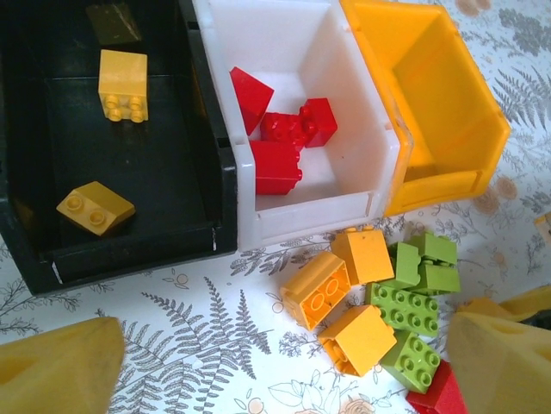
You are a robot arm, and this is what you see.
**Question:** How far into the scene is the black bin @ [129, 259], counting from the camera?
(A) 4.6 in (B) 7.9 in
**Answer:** (B) 7.9 in

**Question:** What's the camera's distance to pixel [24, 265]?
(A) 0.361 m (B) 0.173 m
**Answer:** (B) 0.173 m

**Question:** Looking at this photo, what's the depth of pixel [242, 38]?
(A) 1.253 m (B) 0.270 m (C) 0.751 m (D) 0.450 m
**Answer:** (B) 0.270 m

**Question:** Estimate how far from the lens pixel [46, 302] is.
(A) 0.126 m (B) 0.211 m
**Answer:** (B) 0.211 m

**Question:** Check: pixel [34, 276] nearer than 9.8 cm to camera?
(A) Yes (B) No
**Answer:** (B) No

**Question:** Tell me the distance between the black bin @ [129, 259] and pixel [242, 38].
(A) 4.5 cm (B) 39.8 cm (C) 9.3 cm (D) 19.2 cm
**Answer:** (D) 19.2 cm

